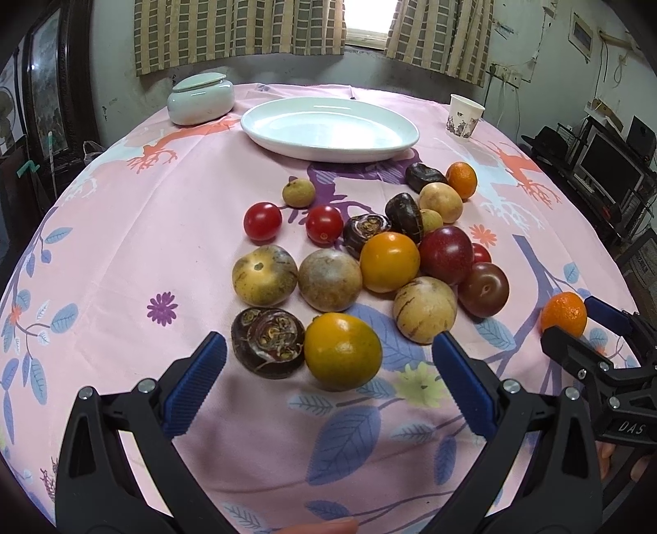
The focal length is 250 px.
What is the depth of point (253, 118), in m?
0.324
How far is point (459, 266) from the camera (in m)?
0.143
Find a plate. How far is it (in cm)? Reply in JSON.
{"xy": [334, 130], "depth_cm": 34.5}
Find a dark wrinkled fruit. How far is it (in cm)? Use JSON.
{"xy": [405, 215], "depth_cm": 18.2}
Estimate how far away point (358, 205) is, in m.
0.232
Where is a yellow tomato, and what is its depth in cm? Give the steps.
Position in the image: (391, 256)
Opposite edges: (360, 266), (419, 256)
Size in pixels = √((419 - 360)² + (266 - 256)²) = 60 px
Actual size ≈ 3.8 cm
Distance from the camera = focal length · actual size / size in pixels = 250 · 3.8 / 60 = 15.8 cm
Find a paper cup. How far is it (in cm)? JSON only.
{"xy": [466, 112], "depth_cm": 35.5}
